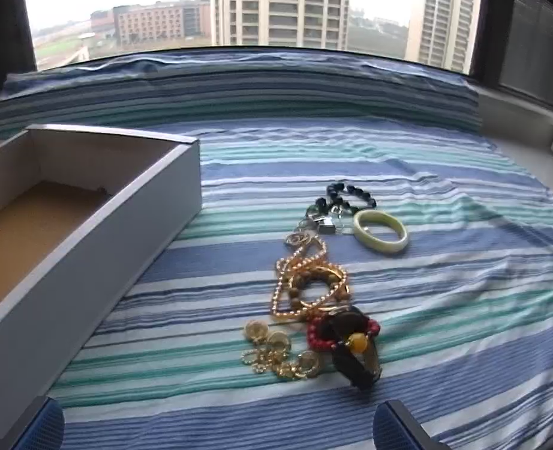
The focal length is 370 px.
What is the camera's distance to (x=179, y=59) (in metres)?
0.735

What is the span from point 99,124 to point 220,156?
30.1 cm

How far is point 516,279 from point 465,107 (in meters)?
0.641

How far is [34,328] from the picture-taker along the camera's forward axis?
230 mm

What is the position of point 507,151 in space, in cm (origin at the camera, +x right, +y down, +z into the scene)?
(64.5, -23.3, 88.0)

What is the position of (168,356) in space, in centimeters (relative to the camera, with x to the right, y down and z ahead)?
(-9.4, 11.4, 30.1)

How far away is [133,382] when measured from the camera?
274 mm

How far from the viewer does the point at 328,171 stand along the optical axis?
0.606m

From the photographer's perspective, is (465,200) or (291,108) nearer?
(465,200)

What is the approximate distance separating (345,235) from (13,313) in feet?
1.246

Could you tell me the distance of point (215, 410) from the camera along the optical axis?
0.263 m

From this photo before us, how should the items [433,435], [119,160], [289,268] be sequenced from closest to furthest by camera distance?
1. [433,435]
2. [289,268]
3. [119,160]

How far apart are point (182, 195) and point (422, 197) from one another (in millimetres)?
379

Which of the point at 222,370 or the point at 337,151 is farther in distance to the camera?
the point at 337,151

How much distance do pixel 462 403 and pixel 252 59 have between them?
29.35 inches

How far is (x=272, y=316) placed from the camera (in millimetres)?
350

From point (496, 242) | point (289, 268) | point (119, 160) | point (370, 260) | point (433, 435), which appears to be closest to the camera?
point (433, 435)

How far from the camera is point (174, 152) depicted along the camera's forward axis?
40.1 centimetres

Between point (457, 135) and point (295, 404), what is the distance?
0.857m

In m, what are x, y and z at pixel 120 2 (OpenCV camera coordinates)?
(-0.343, -0.567, 0.734)

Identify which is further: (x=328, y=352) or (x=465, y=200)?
(x=465, y=200)

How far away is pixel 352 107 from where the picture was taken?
2.758 ft

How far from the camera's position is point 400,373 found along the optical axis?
1.016 feet
